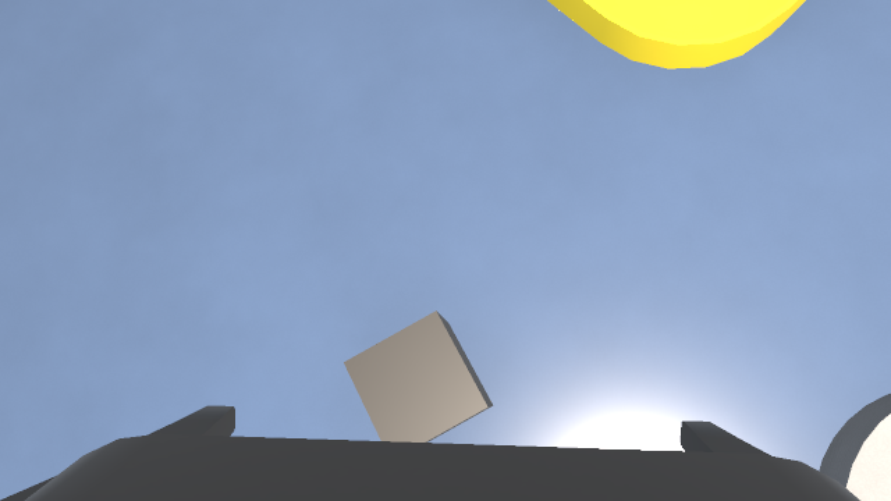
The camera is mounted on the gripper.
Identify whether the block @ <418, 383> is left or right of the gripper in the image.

Left

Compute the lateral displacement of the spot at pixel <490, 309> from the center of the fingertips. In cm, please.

Right by 1.5 cm

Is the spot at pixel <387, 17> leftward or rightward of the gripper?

Left

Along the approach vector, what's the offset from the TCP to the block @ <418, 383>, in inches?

4.0 in

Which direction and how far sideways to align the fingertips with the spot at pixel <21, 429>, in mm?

Left by 217 mm

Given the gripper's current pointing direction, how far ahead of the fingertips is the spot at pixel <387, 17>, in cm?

21.5 cm

